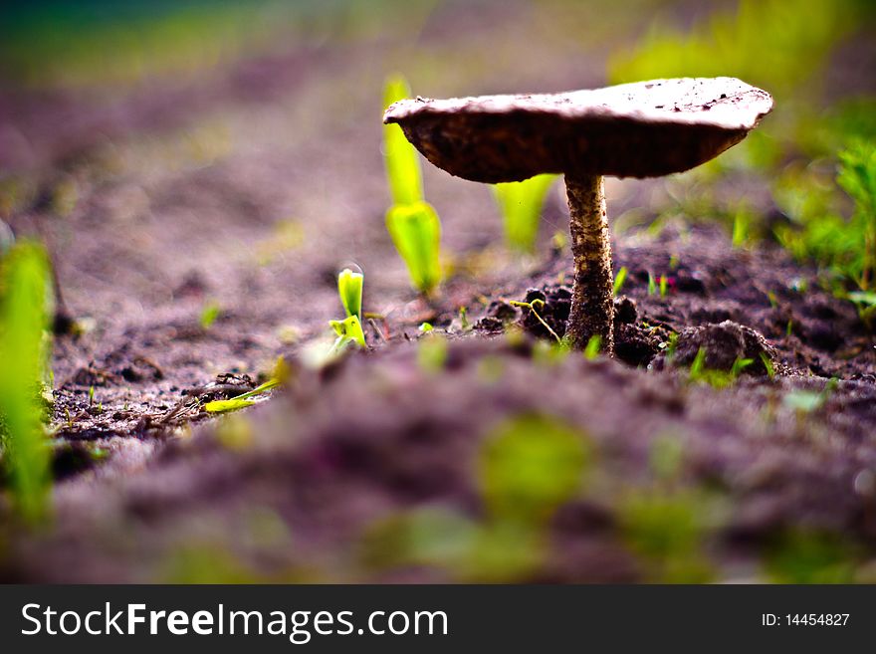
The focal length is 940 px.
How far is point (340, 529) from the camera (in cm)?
11.3
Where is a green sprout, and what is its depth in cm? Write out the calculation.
Position in the image: (409, 202)
Endpoints: (389, 79), (427, 294)
Size in pixels = sqrt((427 - 389)^2 + (294 - 79)^2) = 218 px
Physical size: about 5.3 cm
Distance from the camera = focal length * physical size / size in pixels = 940 * 5.3 / 218 = 22.9 cm
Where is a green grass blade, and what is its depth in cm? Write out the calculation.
Position in the image: (400, 151)
Endpoints: (391, 77), (407, 203)
Size in pixels = sqrt((407 - 391)^2 + (203 - 77)^2) = 127 px
Physical size: about 3.1 cm
Distance from the camera = focal length * physical size / size in pixels = 940 * 3.1 / 127 = 22.9 cm
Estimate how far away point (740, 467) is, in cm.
12.1
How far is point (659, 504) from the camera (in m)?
0.114
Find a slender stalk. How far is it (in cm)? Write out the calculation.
Position in the image: (589, 264)
Endpoints: (585, 176), (605, 353)
Size in pixels = sqrt((605 - 585)^2 + (353 - 176)^2) = 178 px
Physical size: about 3.2 cm
Distance from the camera = focal length * physical size / size in pixels = 940 * 3.2 / 178 = 16.9 cm
